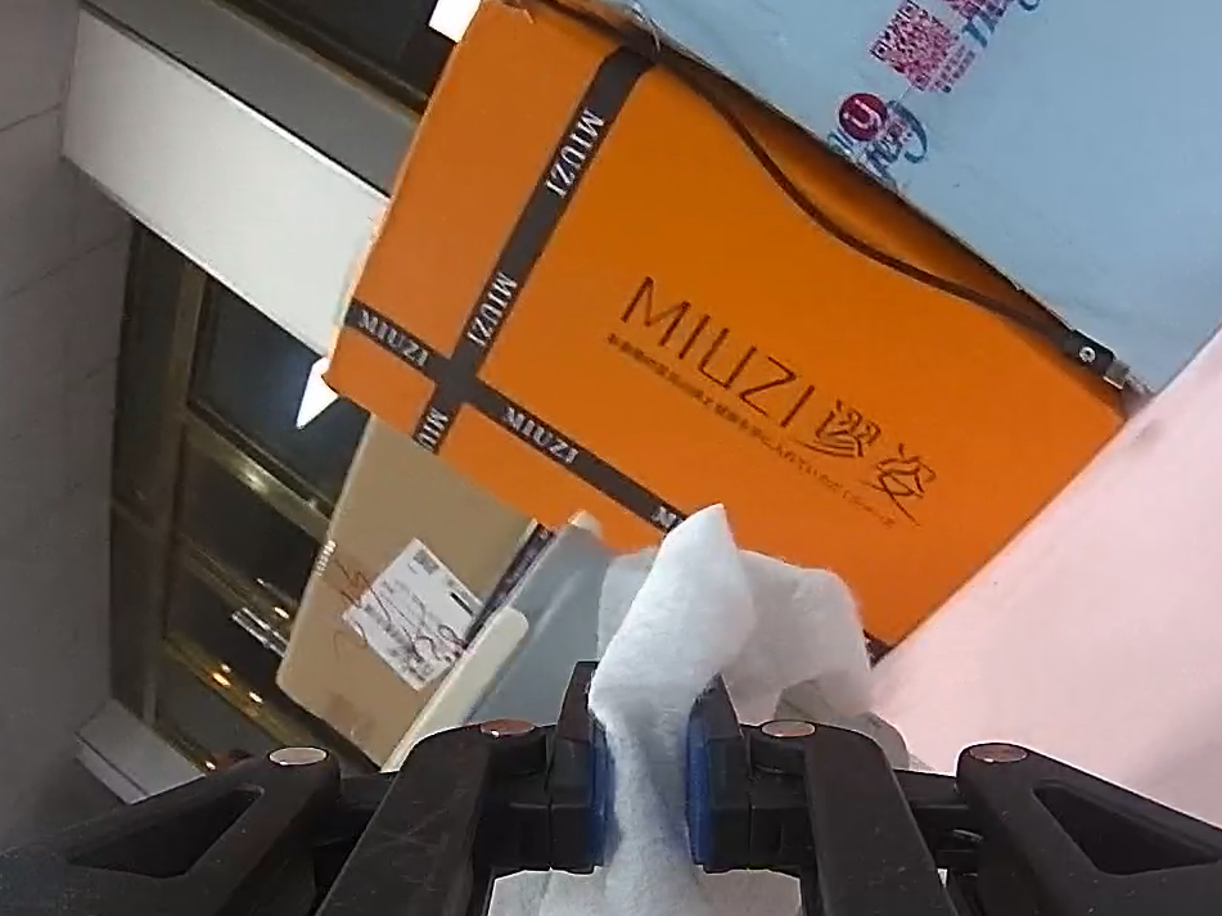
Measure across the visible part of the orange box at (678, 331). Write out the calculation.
Physical size ≈ 29.4 cm
Opposite edges: (404, 168), (1014, 531)
Apparent size = √((1014 - 404)² + (531 - 168)²) = 710 px
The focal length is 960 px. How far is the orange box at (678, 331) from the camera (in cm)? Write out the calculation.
Distance = focal length × physical size / apparent size = 960 × 29.4 / 710 = 39.8 cm
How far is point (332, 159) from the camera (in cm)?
201.8
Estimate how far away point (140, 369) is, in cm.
333.4
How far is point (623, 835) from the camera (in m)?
0.11
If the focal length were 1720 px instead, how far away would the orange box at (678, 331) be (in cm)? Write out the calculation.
Distance = focal length × physical size / apparent size = 1720 × 29.4 / 710 = 71.2 cm
